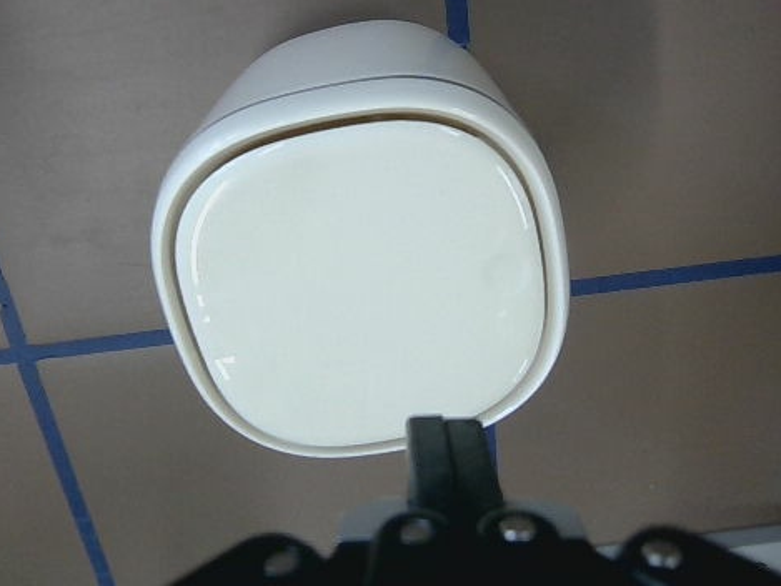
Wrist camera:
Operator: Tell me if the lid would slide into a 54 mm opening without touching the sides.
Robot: No.
